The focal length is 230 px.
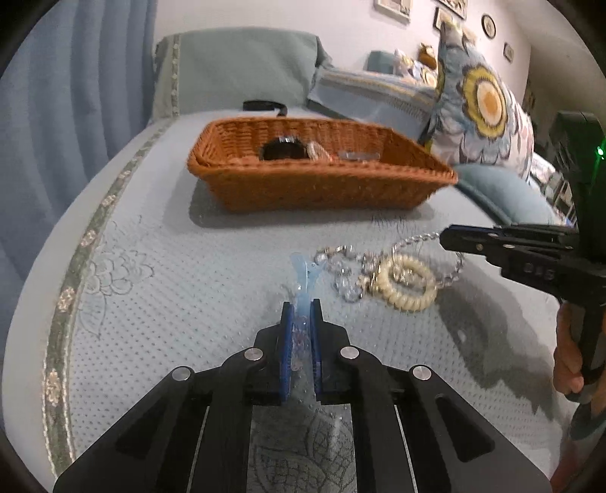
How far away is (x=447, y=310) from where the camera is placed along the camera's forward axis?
0.518 ft

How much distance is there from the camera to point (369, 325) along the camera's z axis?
146 mm

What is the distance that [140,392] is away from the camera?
9.2 cm

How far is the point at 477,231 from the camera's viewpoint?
0.445ft

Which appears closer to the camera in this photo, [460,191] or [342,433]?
[342,433]

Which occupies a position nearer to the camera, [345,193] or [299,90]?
[345,193]

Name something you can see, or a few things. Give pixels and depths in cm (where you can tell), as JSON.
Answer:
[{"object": "cream coil hair tie", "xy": [407, 288]}, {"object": "loose crystal chain", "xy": [336, 260]}, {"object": "light blue quilted bedspread", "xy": [170, 288], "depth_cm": 15.1}, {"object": "pale blue hair clip", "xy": [303, 271]}, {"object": "black band", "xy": [263, 104]}]

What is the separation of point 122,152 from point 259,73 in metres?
0.737

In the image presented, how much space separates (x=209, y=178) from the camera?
167 mm

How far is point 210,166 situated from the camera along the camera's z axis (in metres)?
0.164

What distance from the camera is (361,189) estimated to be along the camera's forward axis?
0.719 ft

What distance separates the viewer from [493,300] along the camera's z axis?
0.549ft

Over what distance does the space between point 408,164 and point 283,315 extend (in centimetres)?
29.3

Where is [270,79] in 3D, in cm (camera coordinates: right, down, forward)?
(-15.0, -79.4, 86.3)

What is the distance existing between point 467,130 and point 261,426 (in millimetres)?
578

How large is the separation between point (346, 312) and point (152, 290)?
14.3cm

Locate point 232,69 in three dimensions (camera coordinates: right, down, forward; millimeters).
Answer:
(-315, -820, 781)
